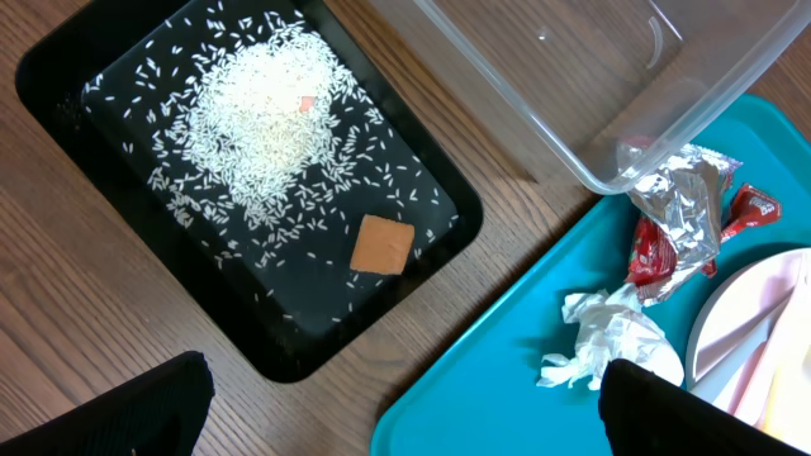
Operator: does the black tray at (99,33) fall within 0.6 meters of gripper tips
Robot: yes
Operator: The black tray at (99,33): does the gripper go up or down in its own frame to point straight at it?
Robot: up
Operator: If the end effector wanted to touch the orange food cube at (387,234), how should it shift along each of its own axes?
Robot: 0.013 meters to the left; 0.057 meters down; 0.184 meters forward
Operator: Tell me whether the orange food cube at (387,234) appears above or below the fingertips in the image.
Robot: above
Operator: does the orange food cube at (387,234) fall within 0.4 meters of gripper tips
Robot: yes
